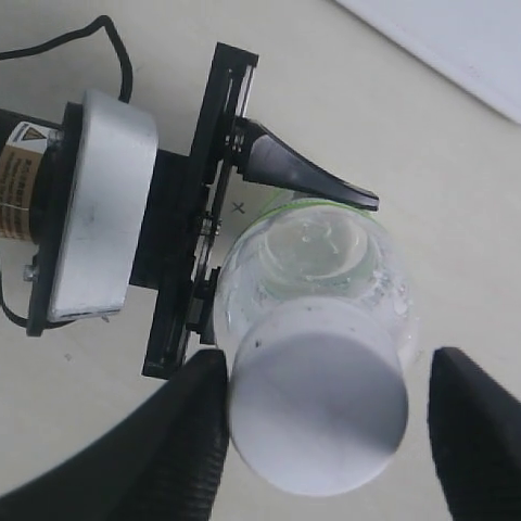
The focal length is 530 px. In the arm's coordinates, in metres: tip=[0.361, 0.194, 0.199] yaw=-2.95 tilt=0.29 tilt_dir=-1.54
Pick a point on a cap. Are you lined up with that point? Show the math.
Cap: pixel (318, 413)
Spot straight below the gripper: (331, 390)
Offset right in the picture ~ -0.004 m
Offset up in the picture ~ 0.002 m
Picture right, in the arm's axes = (cos(yaw), sin(yaw)) = (cos(-2.95), sin(-2.95)) = (-0.982, -0.190)
Picture up, in the arm's axes = (-sin(yaw), cos(yaw)) = (0.190, -0.982)
Move = offset right * picture right + offset up * picture up = -0.004 * (-0.982, -0.190) + 0.002 * (0.190, -0.982) = (0.004, -0.001) m
New position = tip + move = (0.361, 0.194) + (0.004, -0.001) = (0.365, 0.193) m
Distance to move = sqrt(0.004**2 + (-0.001)**2) = 0.004 m
Lined up (within 0.02 m)? 0.004 < 0.02, so yes
